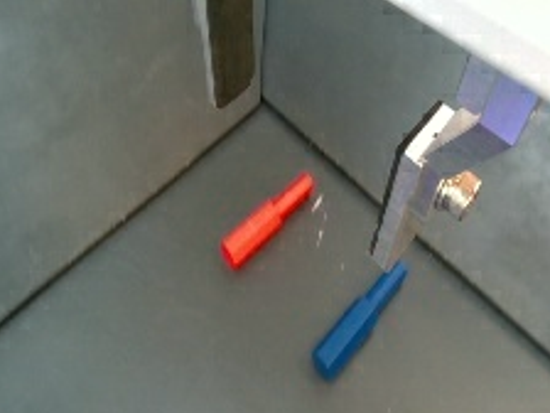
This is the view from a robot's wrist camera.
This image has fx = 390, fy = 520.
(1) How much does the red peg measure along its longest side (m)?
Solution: 0.10 metres
